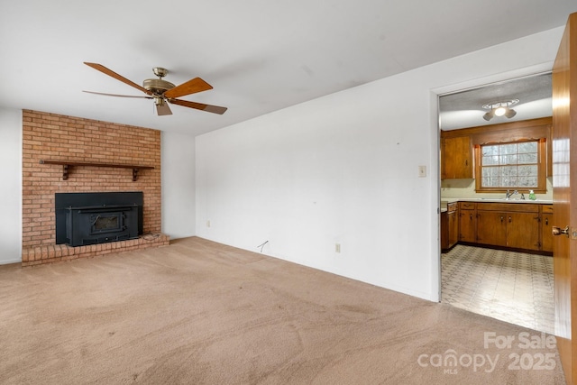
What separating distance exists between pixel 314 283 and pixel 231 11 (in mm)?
2698

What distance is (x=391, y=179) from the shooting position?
2852mm

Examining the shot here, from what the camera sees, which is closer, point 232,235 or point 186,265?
point 186,265

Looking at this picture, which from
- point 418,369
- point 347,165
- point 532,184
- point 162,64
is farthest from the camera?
point 532,184

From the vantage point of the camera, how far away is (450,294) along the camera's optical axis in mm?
2758

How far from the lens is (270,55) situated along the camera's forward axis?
2.40m

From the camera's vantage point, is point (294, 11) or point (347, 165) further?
point (347, 165)

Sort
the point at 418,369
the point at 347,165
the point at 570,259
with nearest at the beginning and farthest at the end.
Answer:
the point at 570,259, the point at 418,369, the point at 347,165

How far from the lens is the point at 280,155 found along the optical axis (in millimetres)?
4051

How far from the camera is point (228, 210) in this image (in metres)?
5.09

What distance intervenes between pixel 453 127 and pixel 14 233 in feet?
25.3

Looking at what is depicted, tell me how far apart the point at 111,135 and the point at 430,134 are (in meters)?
5.09

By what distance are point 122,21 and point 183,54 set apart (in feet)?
1.74

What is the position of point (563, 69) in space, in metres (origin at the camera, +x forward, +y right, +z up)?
(1.56, 1.61, 0.72)

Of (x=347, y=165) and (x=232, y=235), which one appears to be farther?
(x=232, y=235)

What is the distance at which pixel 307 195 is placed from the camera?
3693 millimetres

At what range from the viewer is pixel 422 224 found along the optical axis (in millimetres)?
2645

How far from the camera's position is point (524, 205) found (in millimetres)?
4406

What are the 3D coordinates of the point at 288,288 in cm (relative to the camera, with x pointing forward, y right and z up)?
(294, 0, -106)

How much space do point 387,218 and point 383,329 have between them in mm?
1191

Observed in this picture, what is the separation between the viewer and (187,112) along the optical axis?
4094mm

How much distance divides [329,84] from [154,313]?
2945 mm

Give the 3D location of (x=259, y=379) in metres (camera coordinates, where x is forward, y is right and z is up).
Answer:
(1.56, -0.17, -1.10)
